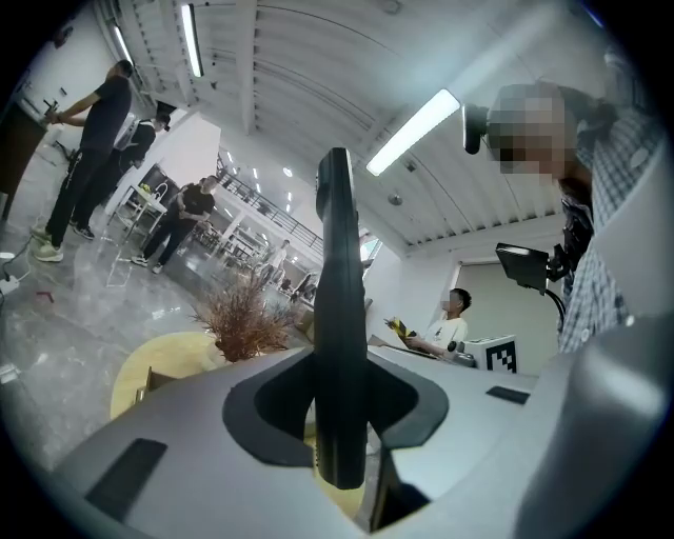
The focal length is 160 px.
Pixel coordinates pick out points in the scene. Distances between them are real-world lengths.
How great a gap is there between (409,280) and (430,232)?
91.2 centimetres

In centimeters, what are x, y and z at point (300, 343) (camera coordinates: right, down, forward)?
(-52.9, 119.3, 237.8)

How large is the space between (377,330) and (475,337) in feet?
5.110

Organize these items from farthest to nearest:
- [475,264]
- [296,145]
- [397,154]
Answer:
[296,145], [475,264], [397,154]

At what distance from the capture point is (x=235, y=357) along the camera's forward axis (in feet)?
0.915

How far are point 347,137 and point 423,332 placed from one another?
2.743 metres

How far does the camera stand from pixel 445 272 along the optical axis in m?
2.064

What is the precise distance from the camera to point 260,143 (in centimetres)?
212.9

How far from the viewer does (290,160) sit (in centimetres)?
231.1

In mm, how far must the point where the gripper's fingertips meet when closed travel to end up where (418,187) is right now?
2276

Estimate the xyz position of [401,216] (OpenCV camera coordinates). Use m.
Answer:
(1.119, -0.874, 2.442)

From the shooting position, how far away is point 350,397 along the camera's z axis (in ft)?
0.249

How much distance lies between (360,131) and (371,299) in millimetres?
2714

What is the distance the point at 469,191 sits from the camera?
1.374 metres

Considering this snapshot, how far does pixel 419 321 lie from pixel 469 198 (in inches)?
68.90

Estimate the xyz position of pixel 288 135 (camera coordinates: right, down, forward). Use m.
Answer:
(-0.712, -2.085, 1.995)

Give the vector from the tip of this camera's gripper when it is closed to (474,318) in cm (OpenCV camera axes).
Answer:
(172.2, 55.6, 143.1)

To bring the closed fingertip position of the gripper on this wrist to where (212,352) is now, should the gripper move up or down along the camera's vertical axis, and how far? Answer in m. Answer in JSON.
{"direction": "down", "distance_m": 0.134}

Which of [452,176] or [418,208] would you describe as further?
[418,208]

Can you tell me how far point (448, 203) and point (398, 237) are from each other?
1.285 meters

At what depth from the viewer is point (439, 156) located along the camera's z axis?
126.6cm

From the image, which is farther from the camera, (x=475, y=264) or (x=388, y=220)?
(x=388, y=220)

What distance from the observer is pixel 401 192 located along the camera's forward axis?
6.579ft

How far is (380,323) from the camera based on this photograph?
2.704 m

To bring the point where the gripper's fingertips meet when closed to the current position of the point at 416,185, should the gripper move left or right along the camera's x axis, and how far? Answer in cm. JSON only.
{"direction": "right", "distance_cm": 105.1}

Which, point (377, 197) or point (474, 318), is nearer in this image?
point (474, 318)

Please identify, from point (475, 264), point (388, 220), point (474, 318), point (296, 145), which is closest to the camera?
point (474, 318)
